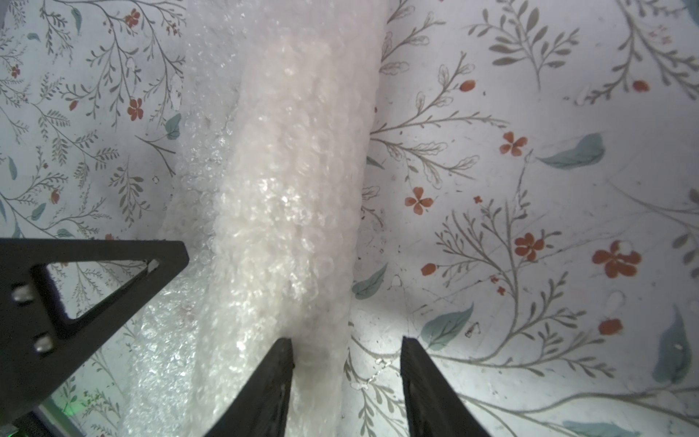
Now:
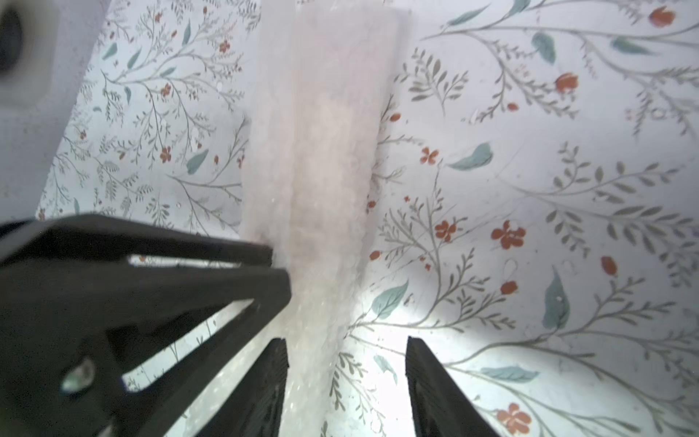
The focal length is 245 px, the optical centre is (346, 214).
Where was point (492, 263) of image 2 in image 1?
[591, 293]
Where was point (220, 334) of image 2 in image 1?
moved
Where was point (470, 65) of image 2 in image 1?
[583, 21]
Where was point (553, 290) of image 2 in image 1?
[672, 335]
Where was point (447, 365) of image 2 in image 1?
[516, 411]
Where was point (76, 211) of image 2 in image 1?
[13, 175]
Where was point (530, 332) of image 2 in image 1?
[634, 384]
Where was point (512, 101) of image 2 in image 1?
[640, 78]
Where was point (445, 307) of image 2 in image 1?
[521, 343]
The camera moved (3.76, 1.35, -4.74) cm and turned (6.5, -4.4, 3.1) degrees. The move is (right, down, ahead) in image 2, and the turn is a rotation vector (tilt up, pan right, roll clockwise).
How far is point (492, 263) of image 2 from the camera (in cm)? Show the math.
Match in image 1: (591, 293)
Lens distortion: small
Corrected for the turn = (591, 293) rotated by (-6.5, 4.4, -3.1) degrees = (650, 318)
Disparity in x = 650 - 492 = 158 px
Pixels from centre = 650 - 346 = 304 px
Depth = (focal length * move right - pixels from centre * move ahead) / disparity = (245 * 3.76 - 304 * (-4.74)) / 158 = (921.2 - (-1440.96)) / 158 = 2362.16 / 158 = 15.0 cm
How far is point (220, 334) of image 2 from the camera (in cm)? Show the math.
Match in image 1: it moved, so can't triangulate
Depth ≈ 9.0 cm
